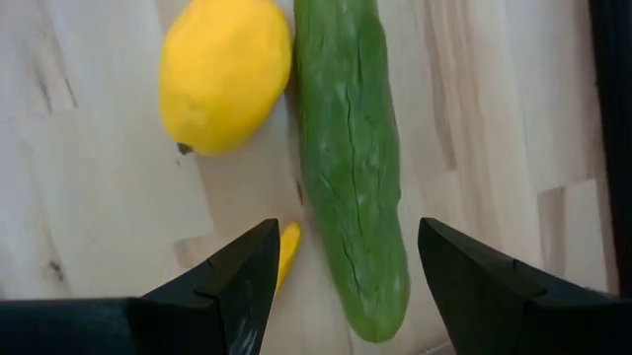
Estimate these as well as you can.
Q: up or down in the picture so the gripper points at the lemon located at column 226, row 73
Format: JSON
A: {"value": "up"}
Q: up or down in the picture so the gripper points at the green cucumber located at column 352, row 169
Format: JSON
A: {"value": "up"}
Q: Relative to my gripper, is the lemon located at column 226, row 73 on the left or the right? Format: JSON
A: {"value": "left"}
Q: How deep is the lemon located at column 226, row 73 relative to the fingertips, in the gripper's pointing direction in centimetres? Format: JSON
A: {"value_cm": 2.5}
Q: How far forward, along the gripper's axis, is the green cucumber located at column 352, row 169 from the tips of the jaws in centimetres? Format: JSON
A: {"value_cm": 2.9}
